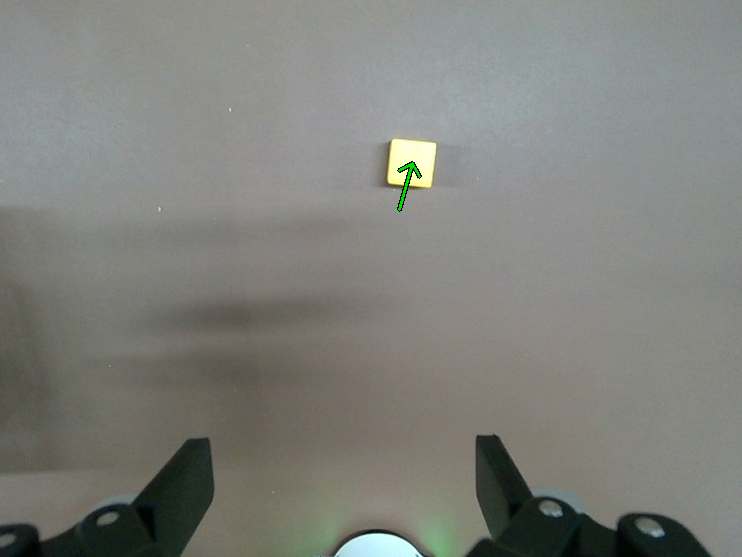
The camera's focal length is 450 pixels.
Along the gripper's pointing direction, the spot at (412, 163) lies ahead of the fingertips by 0.376 m.
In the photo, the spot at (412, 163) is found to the right of the gripper.
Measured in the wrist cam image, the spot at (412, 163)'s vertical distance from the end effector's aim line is 0.153 m up.
